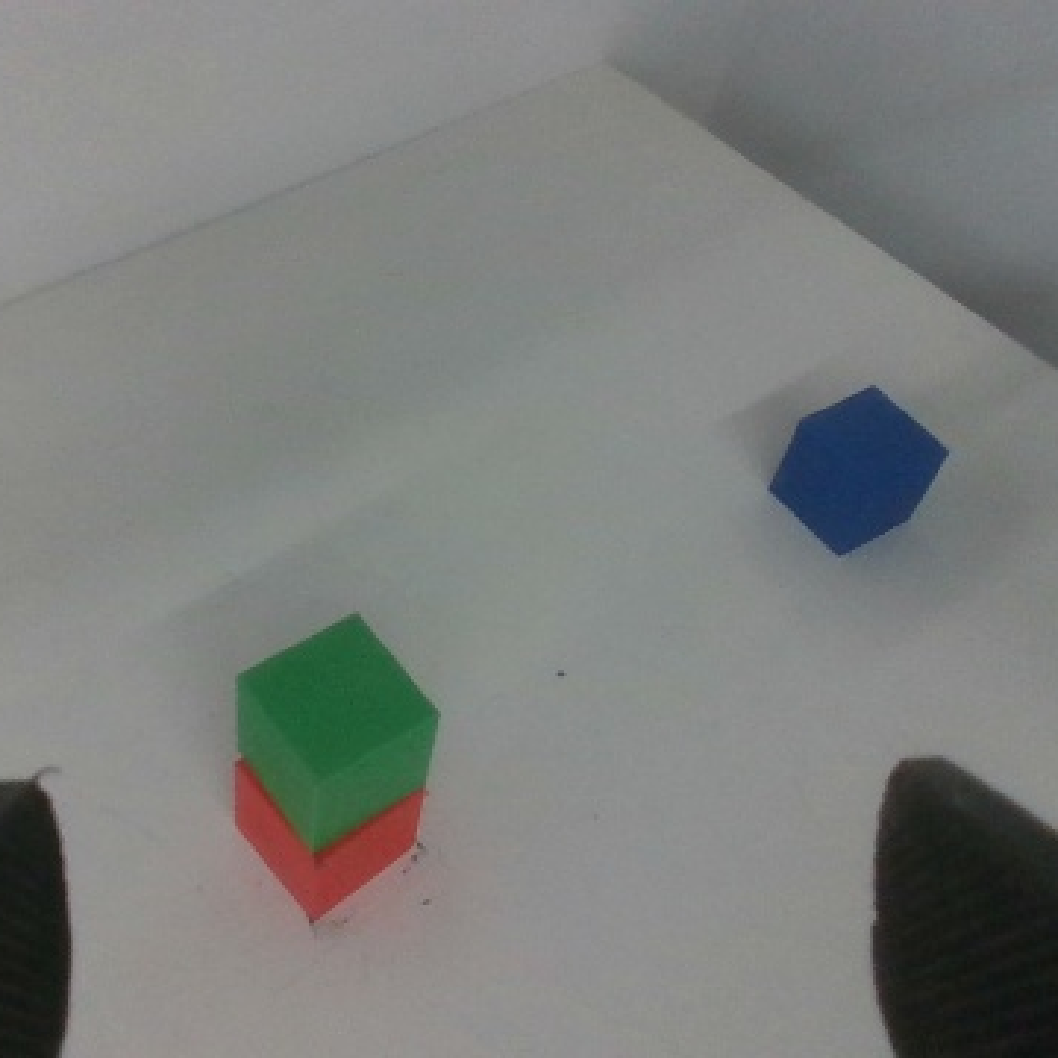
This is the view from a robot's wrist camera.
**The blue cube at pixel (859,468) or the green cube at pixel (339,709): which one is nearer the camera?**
The green cube

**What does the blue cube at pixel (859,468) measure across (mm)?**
Roughly 72 millimetres

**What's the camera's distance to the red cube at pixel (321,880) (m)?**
Roughly 0.481 metres

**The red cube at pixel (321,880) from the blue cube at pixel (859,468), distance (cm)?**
Roughly 31.2 centimetres

